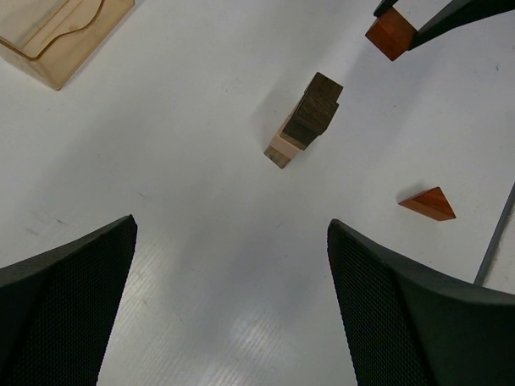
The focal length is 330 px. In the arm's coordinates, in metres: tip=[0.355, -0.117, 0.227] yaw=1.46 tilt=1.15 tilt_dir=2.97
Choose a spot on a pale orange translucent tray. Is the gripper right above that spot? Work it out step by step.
Pale orange translucent tray: at (45, 26)
Going straight down, the gripper lands at: (210, 253)
Error right in the picture ≈ -0.207 m
Error up in the picture ≈ 0.259 m
Picture right, in the arm's axes = (cos(yaw), sin(yaw)) = (cos(1.46), sin(1.46)) = (0.111, 0.994)
Picture up, in the arm's axes = (-sin(yaw), cos(yaw)) = (-0.994, 0.111)
Move = error right · picture right + error up · picture up = -0.207 · (0.111, 0.994) + 0.259 · (-0.994, 0.111) = (-0.280, -0.177) m
New position = tip + move = (0.355, -0.117) + (-0.280, -0.177) = (0.075, -0.294) m
Distance to move = √((-0.280)² + (-0.177)²) = 0.331 m
Lined up (within 0.02 m)? 0.331 ≥ 0.02, so no
